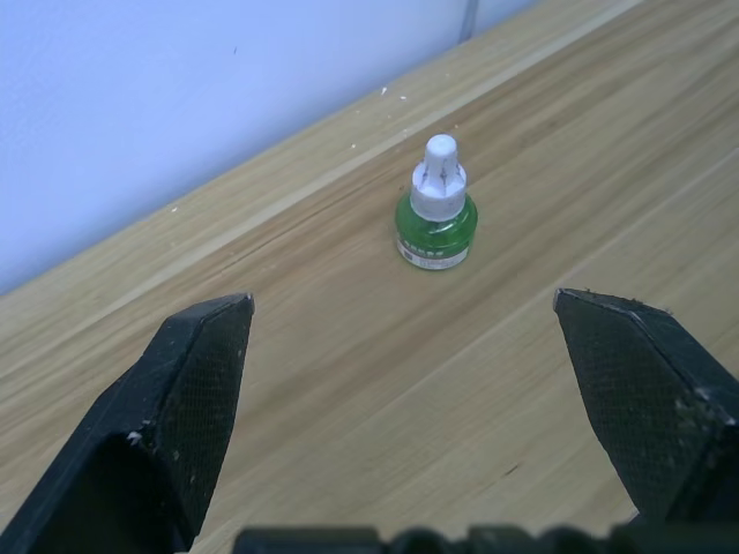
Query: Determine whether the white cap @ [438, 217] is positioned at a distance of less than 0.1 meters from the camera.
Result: no
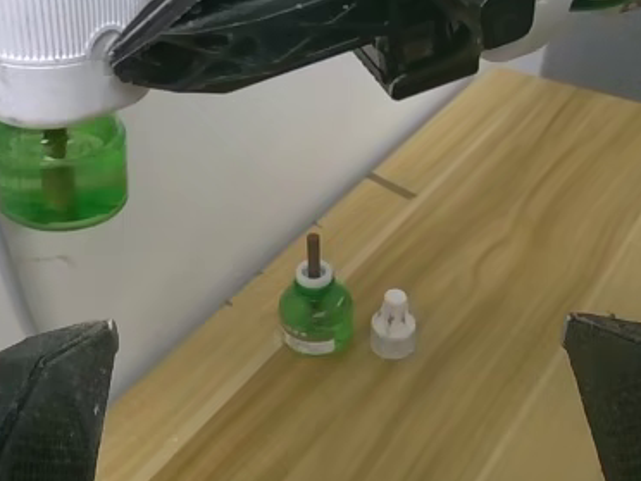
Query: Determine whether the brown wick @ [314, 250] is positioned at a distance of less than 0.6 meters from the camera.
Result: yes
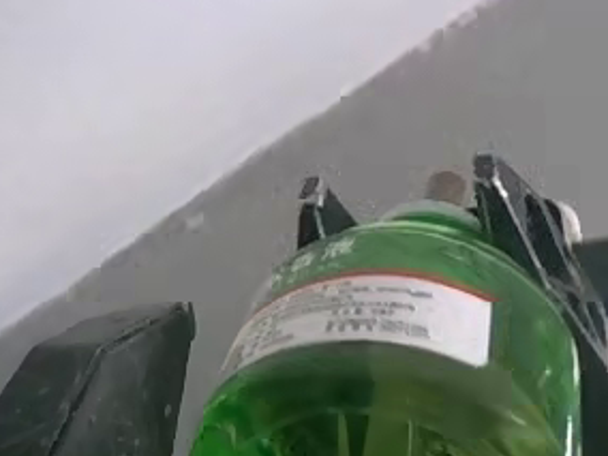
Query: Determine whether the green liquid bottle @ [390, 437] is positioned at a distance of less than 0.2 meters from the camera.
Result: yes
